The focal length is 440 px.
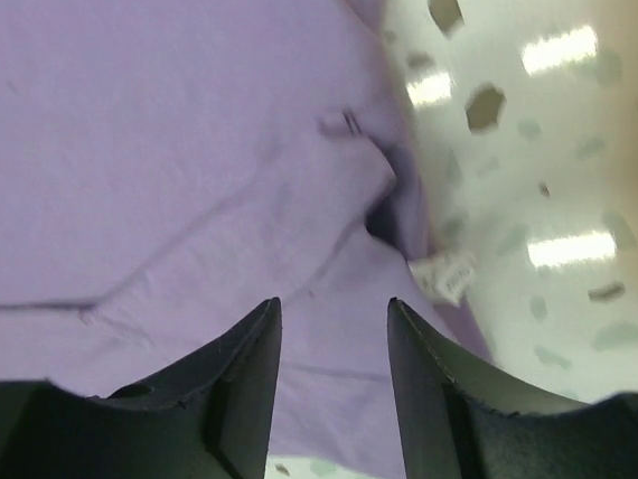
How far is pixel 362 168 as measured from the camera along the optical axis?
194mm

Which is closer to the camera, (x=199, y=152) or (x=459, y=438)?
(x=459, y=438)

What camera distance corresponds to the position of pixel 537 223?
186 mm

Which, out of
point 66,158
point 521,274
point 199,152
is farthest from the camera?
point 66,158

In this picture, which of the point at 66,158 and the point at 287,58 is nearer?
the point at 287,58

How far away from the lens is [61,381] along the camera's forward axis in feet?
1.074

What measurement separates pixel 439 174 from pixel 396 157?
0.075ft

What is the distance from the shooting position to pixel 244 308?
25.1 centimetres

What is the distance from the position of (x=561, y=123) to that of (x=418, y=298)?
9.3 centimetres

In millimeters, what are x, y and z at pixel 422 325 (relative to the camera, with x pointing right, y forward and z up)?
(27, 113, -22)

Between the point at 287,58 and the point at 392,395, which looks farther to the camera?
the point at 392,395

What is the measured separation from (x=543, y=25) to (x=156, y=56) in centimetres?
17.4

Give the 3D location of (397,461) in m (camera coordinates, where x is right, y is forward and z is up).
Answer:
(0.046, 0.250, -0.130)

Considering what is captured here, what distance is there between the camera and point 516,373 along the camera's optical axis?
0.210 meters

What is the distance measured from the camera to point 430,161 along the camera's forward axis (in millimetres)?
193

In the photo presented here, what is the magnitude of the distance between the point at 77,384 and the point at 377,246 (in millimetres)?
258

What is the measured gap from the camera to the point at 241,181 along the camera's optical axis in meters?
0.227

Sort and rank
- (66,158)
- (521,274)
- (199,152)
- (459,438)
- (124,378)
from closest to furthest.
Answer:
(459,438)
(521,274)
(199,152)
(66,158)
(124,378)

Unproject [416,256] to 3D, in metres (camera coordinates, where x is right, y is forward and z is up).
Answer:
(0.044, 0.196, -0.008)

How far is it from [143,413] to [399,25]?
0.179 m

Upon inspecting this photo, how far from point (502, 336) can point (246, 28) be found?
0.186 metres

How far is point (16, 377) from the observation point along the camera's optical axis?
0.344 meters

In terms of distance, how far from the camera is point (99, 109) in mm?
241
